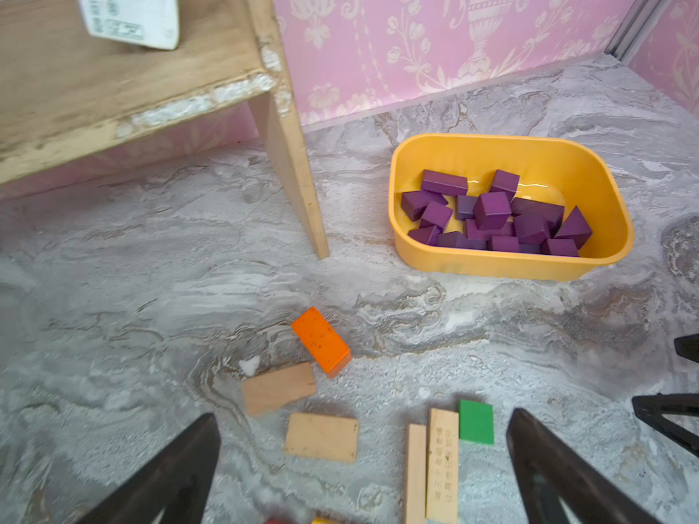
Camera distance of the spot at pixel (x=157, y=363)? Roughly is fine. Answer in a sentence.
The camera is separated from the spot at pixel (x=157, y=363) by 0.32 m.

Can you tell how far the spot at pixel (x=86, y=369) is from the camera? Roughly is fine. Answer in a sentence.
The spot at pixel (x=86, y=369) sits 0.32 m from the camera.

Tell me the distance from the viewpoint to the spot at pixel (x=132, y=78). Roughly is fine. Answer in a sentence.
Measured from the camera, the spot at pixel (x=132, y=78) is 0.18 m away.

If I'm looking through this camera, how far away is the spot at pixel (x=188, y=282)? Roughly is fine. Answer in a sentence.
From the viewpoint of this photo, the spot at pixel (x=188, y=282) is 0.36 m away.

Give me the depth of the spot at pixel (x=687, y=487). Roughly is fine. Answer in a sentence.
The range from the camera to the spot at pixel (x=687, y=487) is 0.23 m.

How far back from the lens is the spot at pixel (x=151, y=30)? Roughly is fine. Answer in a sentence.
Measured from the camera, the spot at pixel (x=151, y=30) is 0.18 m away.

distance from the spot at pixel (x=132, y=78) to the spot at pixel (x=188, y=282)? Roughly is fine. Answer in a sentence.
In the real scene, the spot at pixel (x=132, y=78) and the spot at pixel (x=188, y=282) are separated by 0.23 m, point to point.

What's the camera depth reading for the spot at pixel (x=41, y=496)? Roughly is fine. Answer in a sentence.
Measured from the camera, the spot at pixel (x=41, y=496) is 0.27 m away.

